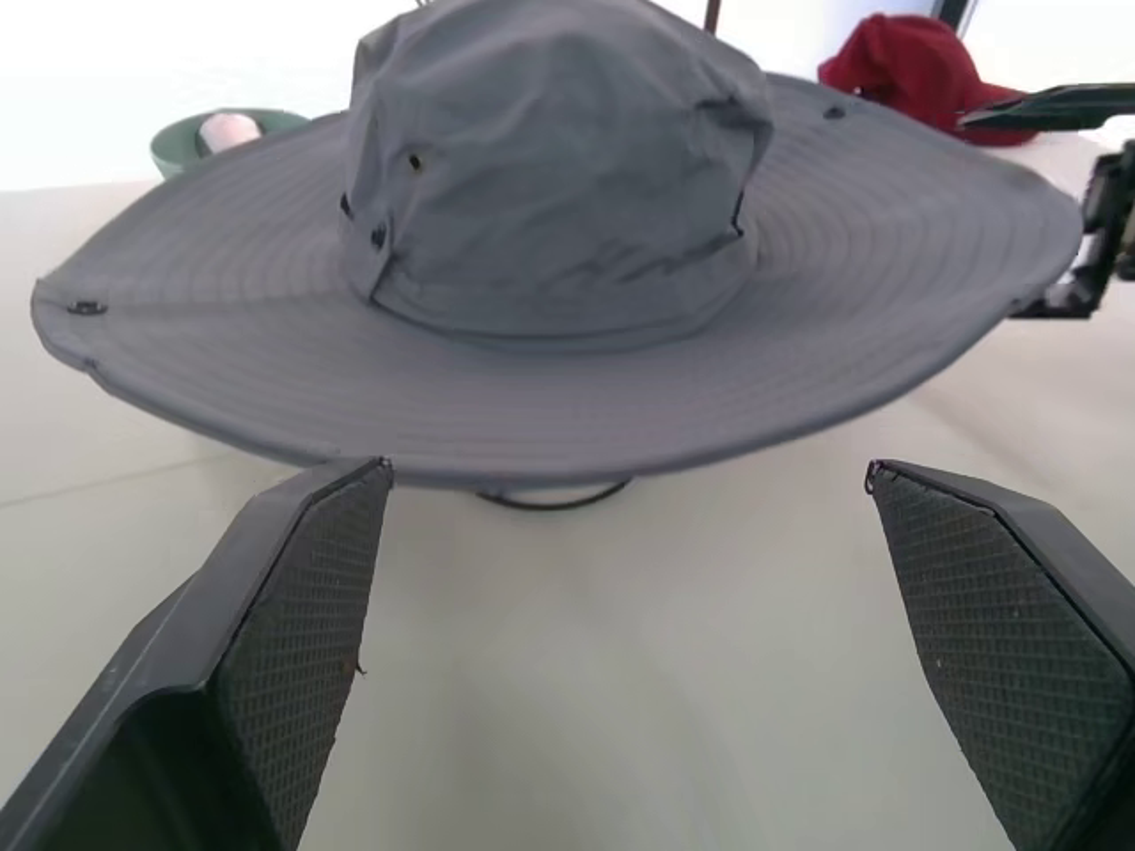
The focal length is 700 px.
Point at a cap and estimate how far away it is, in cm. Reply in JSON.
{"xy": [548, 160], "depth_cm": 21.4}
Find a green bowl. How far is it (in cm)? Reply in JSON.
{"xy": [180, 146], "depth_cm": 53.6}
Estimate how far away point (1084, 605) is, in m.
0.06
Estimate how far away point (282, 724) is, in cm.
6.6
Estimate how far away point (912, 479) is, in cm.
9.1
